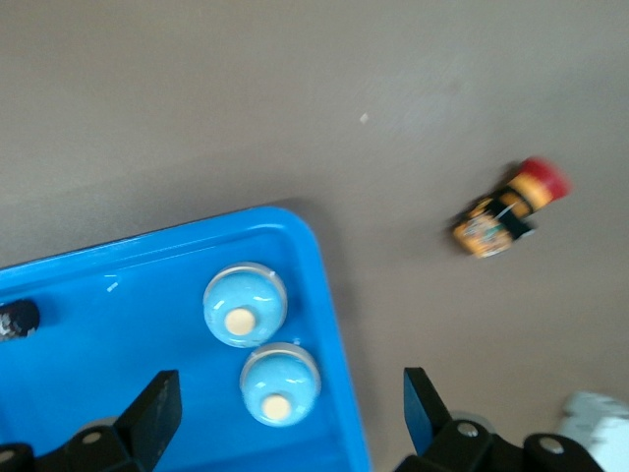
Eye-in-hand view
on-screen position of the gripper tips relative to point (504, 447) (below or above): above
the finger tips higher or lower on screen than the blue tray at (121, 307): lower
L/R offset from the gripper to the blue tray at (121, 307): left 14.6 cm
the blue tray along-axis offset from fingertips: 14.3 cm
